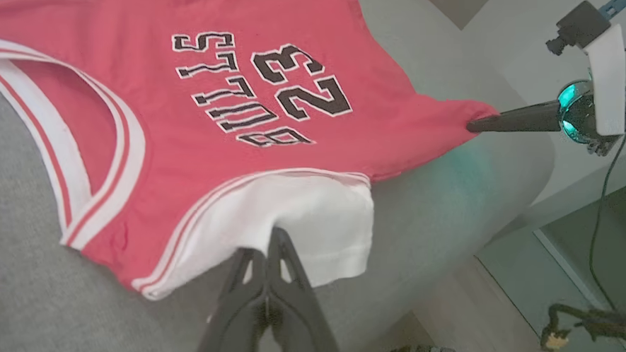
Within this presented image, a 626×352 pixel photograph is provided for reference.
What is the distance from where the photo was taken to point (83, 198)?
19.6cm

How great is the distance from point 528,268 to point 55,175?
108.3 centimetres

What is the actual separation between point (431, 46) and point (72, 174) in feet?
1.777

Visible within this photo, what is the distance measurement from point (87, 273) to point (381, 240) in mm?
236

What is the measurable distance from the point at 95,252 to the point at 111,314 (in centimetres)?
3.7

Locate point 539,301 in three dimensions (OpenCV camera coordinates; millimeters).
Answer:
(586, 328, 938)

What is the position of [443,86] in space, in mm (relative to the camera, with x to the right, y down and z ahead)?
(178, -122, 517)

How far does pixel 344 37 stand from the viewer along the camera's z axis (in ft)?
1.449

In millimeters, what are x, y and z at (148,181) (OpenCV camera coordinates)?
(-104, 3, 209)

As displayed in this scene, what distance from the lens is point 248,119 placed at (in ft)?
0.942

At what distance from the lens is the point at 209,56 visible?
0.311m

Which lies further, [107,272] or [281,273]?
[107,272]

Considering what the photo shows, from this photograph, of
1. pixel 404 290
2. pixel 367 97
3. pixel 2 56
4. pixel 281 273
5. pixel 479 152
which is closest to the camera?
pixel 281 273

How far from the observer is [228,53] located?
32.4 cm

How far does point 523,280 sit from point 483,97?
629 millimetres

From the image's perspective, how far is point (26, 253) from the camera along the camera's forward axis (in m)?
0.167

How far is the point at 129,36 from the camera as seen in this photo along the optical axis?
277 mm

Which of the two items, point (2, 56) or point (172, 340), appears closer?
point (172, 340)

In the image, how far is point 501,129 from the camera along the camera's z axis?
382 mm

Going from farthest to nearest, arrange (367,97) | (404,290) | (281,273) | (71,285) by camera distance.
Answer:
1. (367,97)
2. (404,290)
3. (71,285)
4. (281,273)

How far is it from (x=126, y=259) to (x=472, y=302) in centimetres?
89.8

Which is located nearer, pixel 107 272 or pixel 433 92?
pixel 107 272

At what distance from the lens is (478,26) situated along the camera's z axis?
1.027 meters
